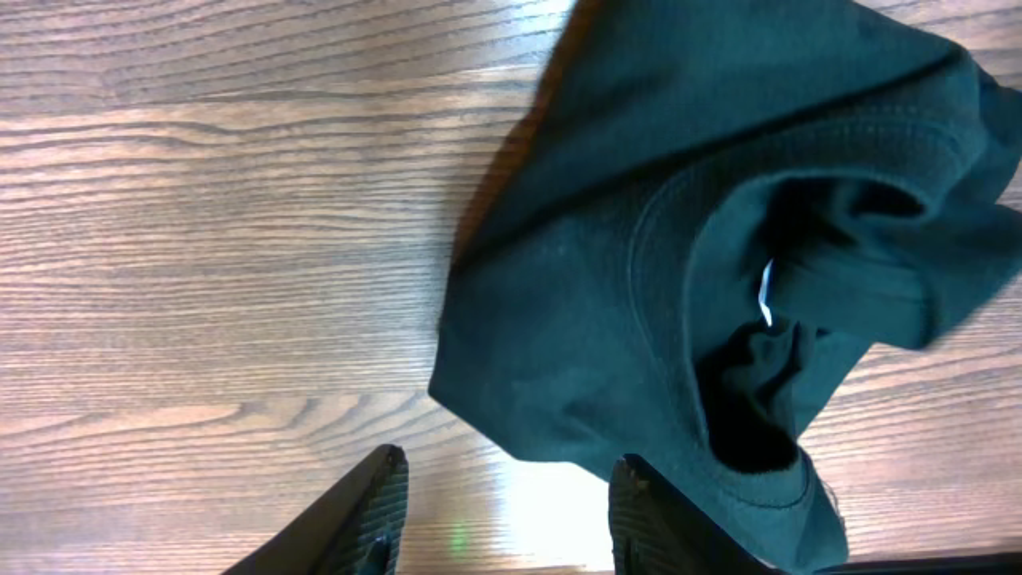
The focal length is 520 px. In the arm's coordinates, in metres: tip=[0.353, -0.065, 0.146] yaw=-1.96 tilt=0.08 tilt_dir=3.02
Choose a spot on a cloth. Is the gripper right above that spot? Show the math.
Cloth: at (783, 133)
Spot straight below the gripper: (504, 199)
Gap right in the picture ≈ 0.103 m
Gap up in the picture ≈ 0.030 m
Picture right, in the arm's axes = (cos(yaw), sin(yaw)) = (cos(-1.96), sin(-1.96)) = (-0.379, -0.925)
Picture up, in the arm's axes = (-sin(yaw), cos(yaw)) = (0.925, -0.379)
Move = gap right × picture right + gap up × picture up = 0.103 × (-0.379, -0.925) + 0.030 × (0.925, -0.379) = (-0.011, -0.107) m
Target = tip + move = (0.353, -0.065) + (-0.011, -0.107) = (0.342, -0.172) m
Length of the move = √((-0.011)² + (-0.107)²) = 0.108 m
Lined up (within 0.02 m)? 0.108 ≥ 0.02, so no
